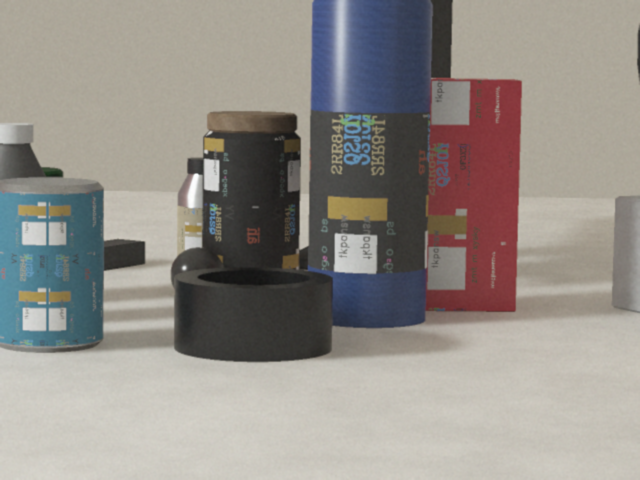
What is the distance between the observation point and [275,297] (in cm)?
120.0

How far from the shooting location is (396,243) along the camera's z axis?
1.343 m

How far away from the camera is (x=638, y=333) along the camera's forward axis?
1.342 m

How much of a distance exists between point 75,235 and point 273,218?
1.041 ft

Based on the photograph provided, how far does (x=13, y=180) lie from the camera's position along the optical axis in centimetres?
124.8

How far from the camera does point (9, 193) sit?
1.215 m

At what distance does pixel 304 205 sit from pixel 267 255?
75.6 cm

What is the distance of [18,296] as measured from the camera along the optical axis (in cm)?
121.9

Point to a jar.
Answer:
(252,188)

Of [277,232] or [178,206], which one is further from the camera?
[178,206]

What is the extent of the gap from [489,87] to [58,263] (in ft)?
1.251

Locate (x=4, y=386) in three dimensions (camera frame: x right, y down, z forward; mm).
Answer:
(-187, 87, 1110)

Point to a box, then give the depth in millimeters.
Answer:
(473,194), 1422 millimeters

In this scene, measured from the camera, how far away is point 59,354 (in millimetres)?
1220

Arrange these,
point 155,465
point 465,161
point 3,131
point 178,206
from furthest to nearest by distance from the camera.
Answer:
point 178,206, point 465,161, point 3,131, point 155,465

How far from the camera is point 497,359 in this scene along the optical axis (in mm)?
1227

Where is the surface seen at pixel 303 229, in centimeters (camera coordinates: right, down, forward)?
(-1.8, -1.1, 199.7)

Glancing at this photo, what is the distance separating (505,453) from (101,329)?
384 millimetres

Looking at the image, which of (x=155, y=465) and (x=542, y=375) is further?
(x=542, y=375)
